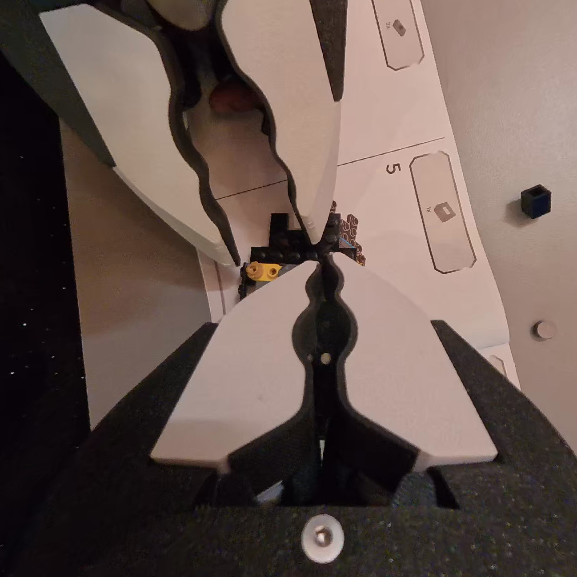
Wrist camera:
How far from the camera would you say the spot at [288, 262] is (centimeters)? Answer: roughly 16.3 centimetres
How far from the camera would you say the spot at [215, 316] is (centimeters)? Answer: roughly 17.5 centimetres
How far from the camera would you say the spot at [230, 357] is (centimeters)? Answer: roughly 8.7 centimetres
How far from the camera would you say the spot at [425, 52] is (centimeters)? Answer: roughly 15.6 centimetres
